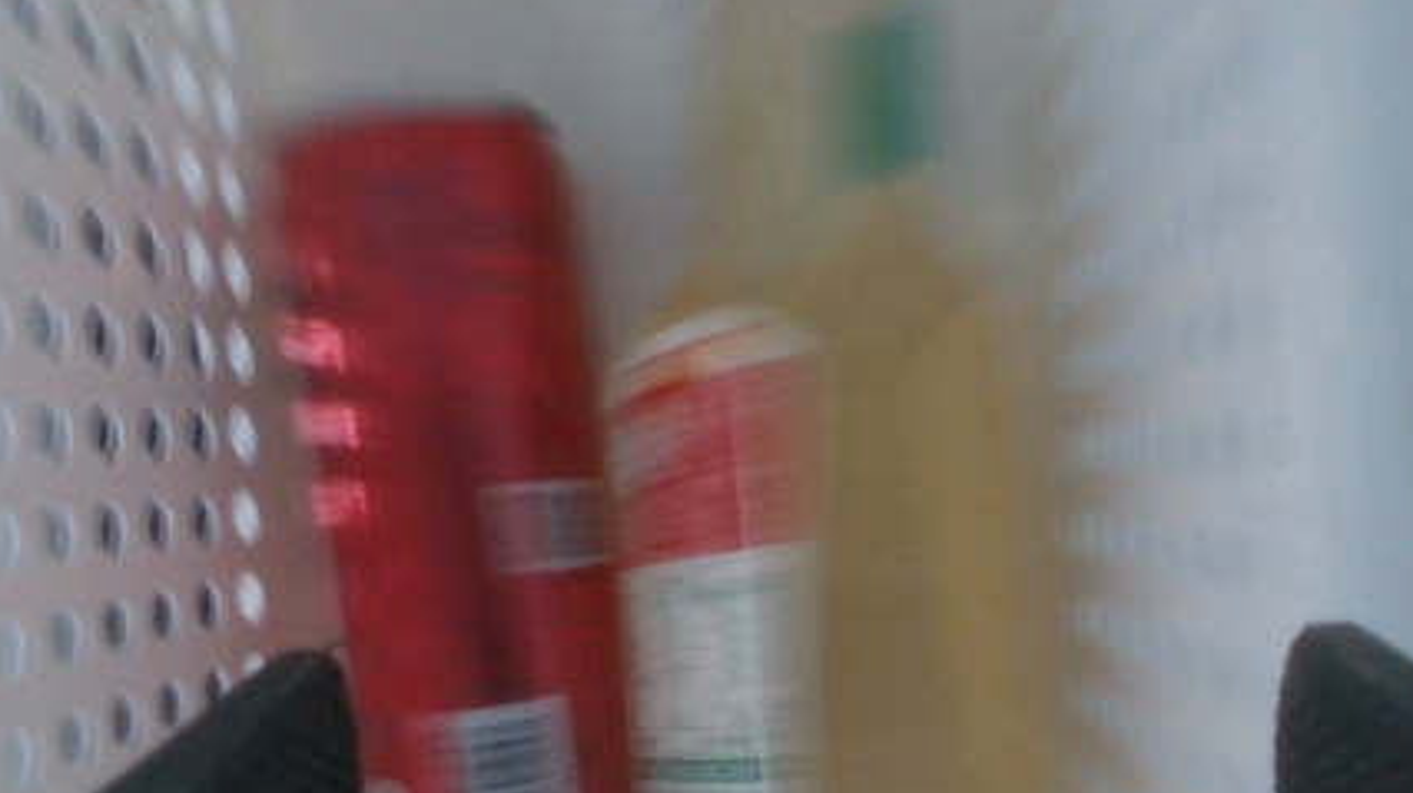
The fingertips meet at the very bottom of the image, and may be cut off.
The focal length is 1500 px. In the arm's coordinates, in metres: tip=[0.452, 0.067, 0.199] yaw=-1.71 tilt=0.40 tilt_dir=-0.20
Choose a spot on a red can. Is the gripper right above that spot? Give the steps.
Red can: at (436, 333)
Where the gripper would land: (779, 595)
Error right in the picture ≈ -0.056 m
Error up in the picture ≈ 0.044 m
Picture right, in the arm's axes = (cos(yaw), sin(yaw)) = (cos(-1.71), sin(-1.71)) = (-0.139, -0.990)
Picture up, in the arm's axes = (-sin(yaw), cos(yaw)) = (0.990, -0.139)
Move = error right × picture right + error up × picture up = -0.056 × (-0.139, -0.990) + 0.044 × (0.990, -0.139) = (0.051, 0.049) m
Goal = tip + move = (0.452, 0.067) + (0.051, 0.049) = (0.503, 0.116) m
Length of the move = √(0.051² + 0.049²) = 0.071 m
Lined up (within 0.02 m)? 0.071 ≥ 0.02, so no
